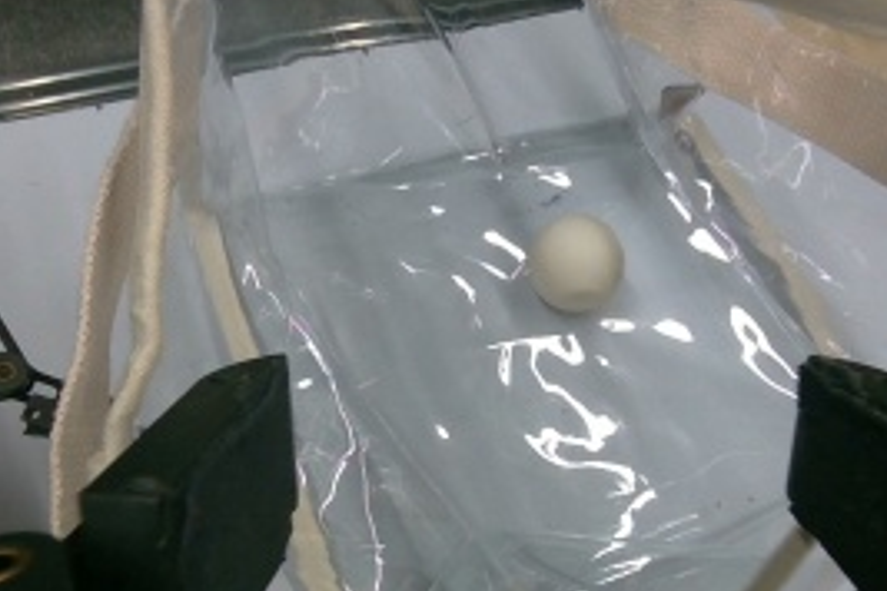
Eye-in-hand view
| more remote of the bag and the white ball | The white ball. |
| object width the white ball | 4.0cm. |
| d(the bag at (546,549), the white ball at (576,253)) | 12.7cm. |
